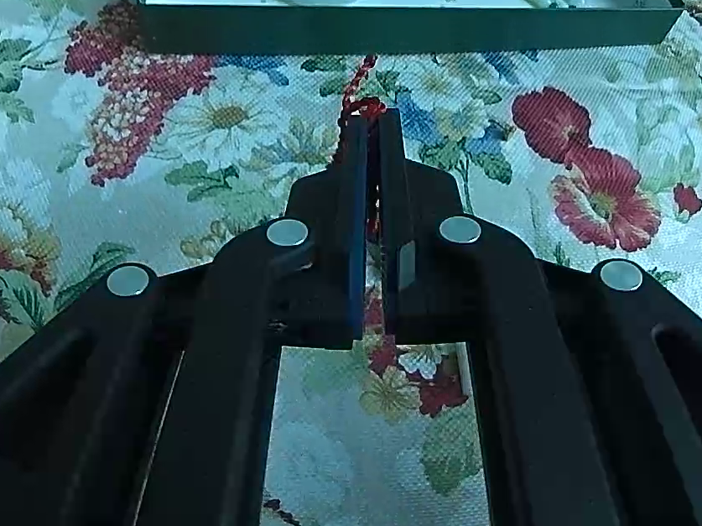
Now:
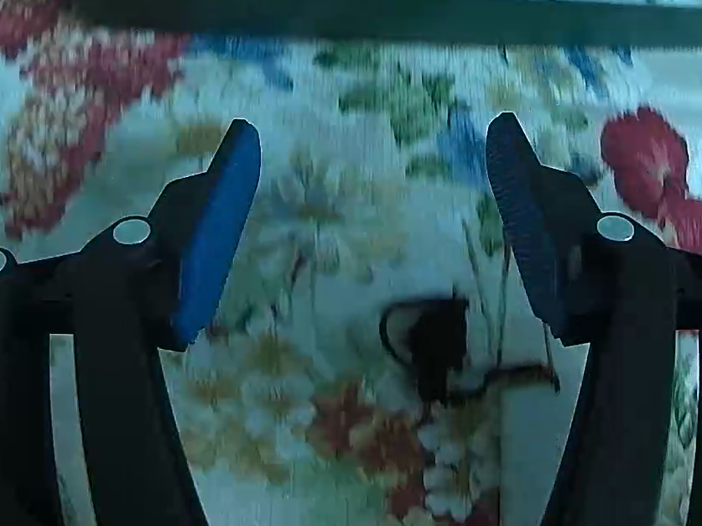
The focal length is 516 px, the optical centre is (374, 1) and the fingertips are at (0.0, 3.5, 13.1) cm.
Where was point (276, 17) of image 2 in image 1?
[275, 40]
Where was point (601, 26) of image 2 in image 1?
[511, 36]
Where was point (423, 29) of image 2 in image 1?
[376, 44]
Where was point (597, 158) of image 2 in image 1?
[509, 120]
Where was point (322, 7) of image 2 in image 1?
[306, 32]
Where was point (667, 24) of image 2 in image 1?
[568, 30]
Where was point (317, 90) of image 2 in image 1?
[304, 83]
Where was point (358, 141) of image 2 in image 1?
[333, 113]
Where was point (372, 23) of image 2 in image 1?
[341, 42]
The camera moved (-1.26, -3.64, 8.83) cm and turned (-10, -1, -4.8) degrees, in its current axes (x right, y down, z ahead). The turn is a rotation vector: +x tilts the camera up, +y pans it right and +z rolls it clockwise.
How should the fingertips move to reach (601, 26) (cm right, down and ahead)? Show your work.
Same point in image 1: (511, 36)
Lens distortion: too large to triangulate
Depth by eye ≈ 18.9 cm
Right of the camera ≈ 9.0 cm
Down from the camera ≈ 1.0 cm
From the fingertips = (right, down, depth) - fingertips = (9.0, 1.0, 18.9) - (0.0, 3.5, 13.1) = (9.0, -2.5, 5.8) cm
Would the fingertips close on that exact spot? no
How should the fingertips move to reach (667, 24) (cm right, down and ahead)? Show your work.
Same point in image 1: (568, 30)
Lens distortion: too large to triangulate
Depth by eye ≈ 19.2 cm
Right of the camera ≈ 12.3 cm
Down from the camera ≈ 1.0 cm
From the fingertips = (right, down, depth) - fingertips = (12.3, 1.0, 19.2) - (0.0, 3.5, 13.1) = (12.3, -2.5, 6.1) cm
Would the fingertips close on that exact spot? no
